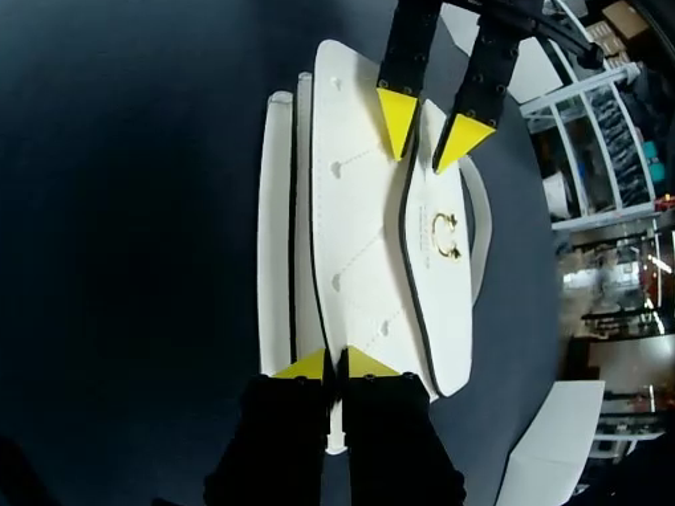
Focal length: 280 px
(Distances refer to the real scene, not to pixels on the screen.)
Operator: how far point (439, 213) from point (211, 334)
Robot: About 14.5 centimetres.
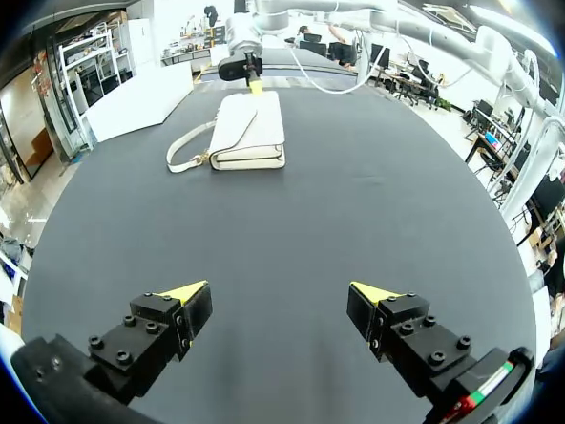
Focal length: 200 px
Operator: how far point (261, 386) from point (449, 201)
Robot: About 50.0 centimetres.
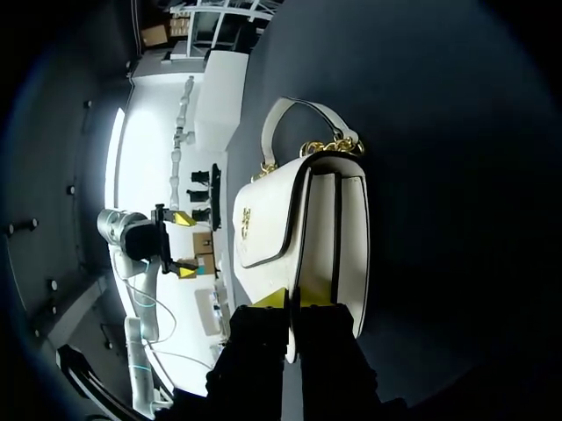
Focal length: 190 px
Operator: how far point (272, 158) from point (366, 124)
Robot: About 16.6 centimetres.
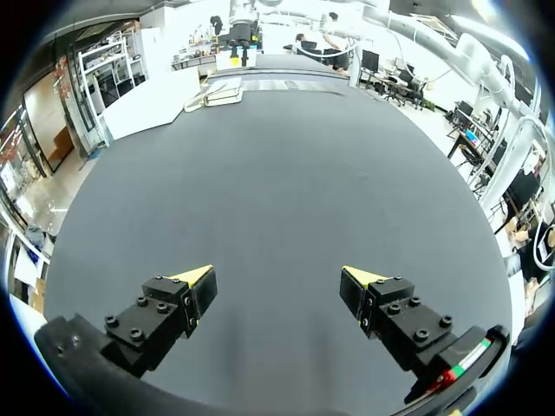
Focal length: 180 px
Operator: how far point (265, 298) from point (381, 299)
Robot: About 18.1 centimetres.
